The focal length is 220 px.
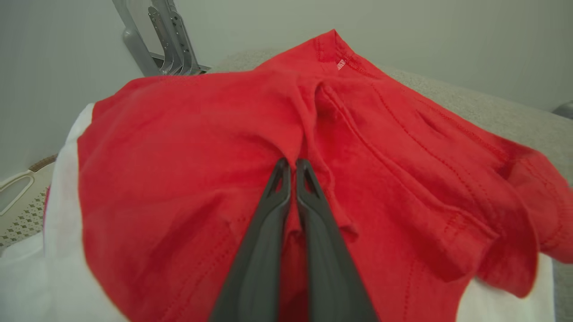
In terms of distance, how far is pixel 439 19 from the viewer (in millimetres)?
324

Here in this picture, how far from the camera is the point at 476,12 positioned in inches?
12.05

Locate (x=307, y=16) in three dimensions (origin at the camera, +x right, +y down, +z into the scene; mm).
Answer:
(38, -234, 364)

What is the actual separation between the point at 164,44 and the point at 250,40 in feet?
0.823

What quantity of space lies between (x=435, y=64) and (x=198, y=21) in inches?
18.27

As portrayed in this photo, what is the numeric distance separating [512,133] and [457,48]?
0.281 metres

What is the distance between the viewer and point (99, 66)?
0.424 metres

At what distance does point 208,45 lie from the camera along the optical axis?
47.9 centimetres

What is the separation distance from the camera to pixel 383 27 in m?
0.352

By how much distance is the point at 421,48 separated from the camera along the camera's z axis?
36.4 cm

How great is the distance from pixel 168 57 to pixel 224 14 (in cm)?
23.8

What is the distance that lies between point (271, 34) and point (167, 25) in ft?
0.862

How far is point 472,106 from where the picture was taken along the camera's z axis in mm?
175

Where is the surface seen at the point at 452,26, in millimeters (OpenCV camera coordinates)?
(266, -203, 330)

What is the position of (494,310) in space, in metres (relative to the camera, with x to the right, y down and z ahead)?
(0.096, 0.071, 0.092)

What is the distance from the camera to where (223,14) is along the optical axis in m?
0.409

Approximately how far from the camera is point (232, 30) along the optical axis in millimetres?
433
